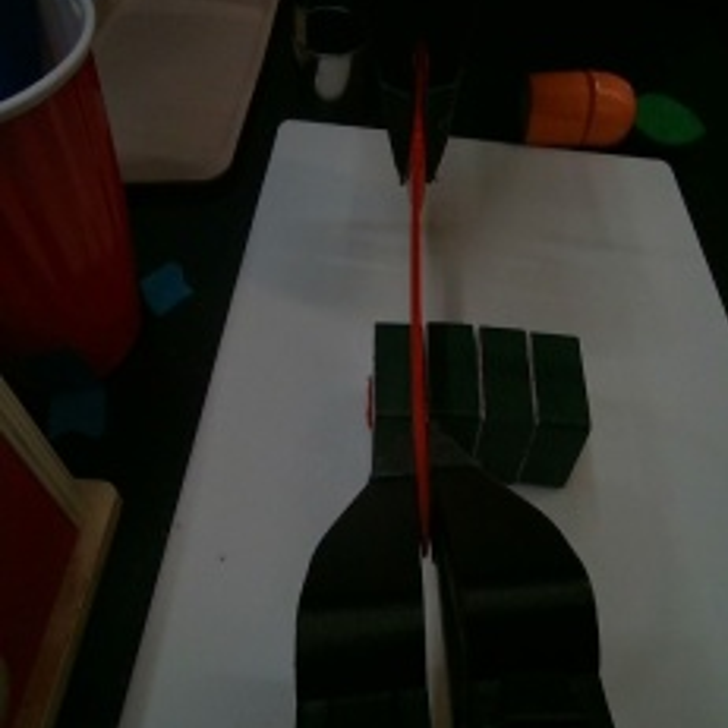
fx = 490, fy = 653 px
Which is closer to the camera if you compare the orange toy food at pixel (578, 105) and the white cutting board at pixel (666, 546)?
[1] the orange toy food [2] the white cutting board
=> [2]
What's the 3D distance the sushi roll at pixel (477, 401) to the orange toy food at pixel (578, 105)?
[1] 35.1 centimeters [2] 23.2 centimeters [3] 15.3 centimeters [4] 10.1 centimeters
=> [2]
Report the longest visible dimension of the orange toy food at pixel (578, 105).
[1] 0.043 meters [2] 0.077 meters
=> [2]
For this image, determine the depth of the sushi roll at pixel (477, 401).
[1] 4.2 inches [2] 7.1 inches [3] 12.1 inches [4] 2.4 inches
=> [2]
